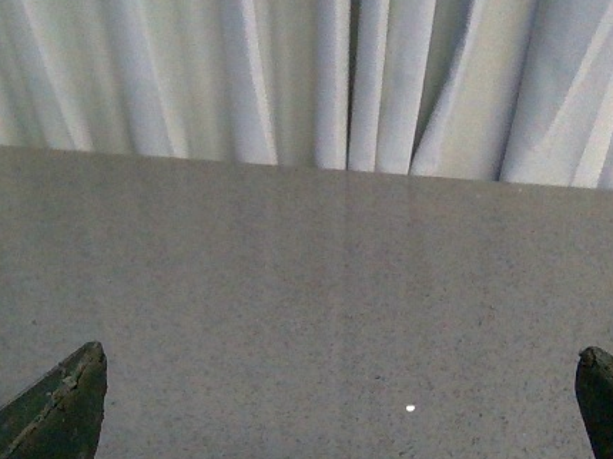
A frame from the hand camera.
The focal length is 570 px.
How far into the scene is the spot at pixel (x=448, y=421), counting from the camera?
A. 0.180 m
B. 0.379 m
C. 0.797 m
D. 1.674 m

B. 0.379 m

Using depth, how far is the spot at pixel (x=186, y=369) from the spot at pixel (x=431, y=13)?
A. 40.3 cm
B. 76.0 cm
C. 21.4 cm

A. 40.3 cm

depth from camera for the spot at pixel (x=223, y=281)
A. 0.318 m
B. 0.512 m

B. 0.512 m

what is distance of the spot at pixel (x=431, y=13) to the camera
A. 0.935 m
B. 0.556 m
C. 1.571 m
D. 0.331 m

B. 0.556 m

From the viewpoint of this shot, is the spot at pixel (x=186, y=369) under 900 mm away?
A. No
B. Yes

B. Yes

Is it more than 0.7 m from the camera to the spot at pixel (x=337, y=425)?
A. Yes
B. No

B. No

